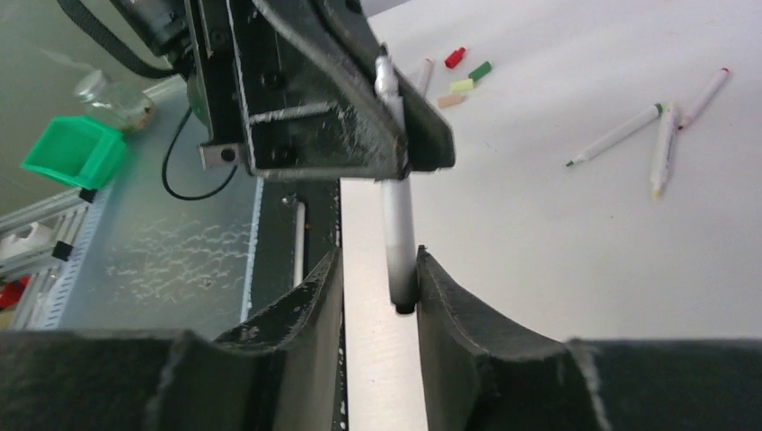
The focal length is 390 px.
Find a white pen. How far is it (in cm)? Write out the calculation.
Pixel: (636, 123)
Edge pixels: (568, 166), (662, 106)
Apparent size = sqrt((662 - 568)^2 + (166 - 106)^2) = 112 px
True size: about 11.2 cm
Depth = focal length * true size / apparent size = 390 * 11.2 / 112 = 39.0 cm
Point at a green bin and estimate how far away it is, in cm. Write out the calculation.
Pixel: (77, 153)
Edge pixels: (64, 183), (90, 118)
Apparent size = sqrt((90 - 64)^2 + (183 - 118)^2) = 70 px
True size: about 13.2 cm
Depth = focal length * true size / apparent size = 390 * 13.2 / 70 = 73.5 cm
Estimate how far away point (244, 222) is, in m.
0.53
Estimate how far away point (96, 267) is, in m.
0.60
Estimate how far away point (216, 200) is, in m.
0.58
